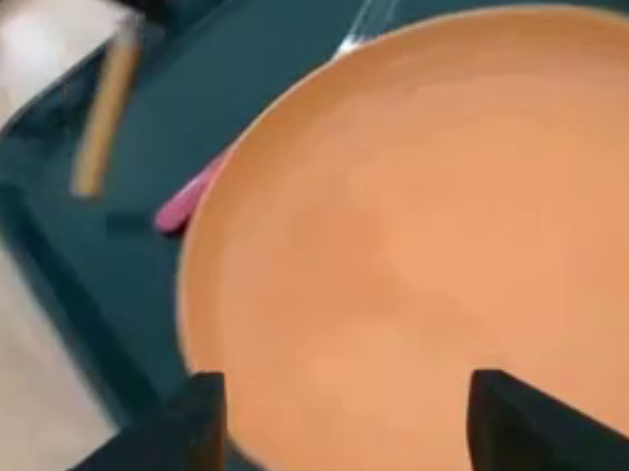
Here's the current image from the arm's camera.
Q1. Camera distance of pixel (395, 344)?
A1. Somewhere near 33.4 cm.

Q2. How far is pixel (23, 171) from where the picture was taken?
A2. Maybe 49.5 cm.

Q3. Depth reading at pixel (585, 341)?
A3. Close to 30.5 cm.

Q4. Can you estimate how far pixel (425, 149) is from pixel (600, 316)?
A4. That's roughly 12.5 cm.

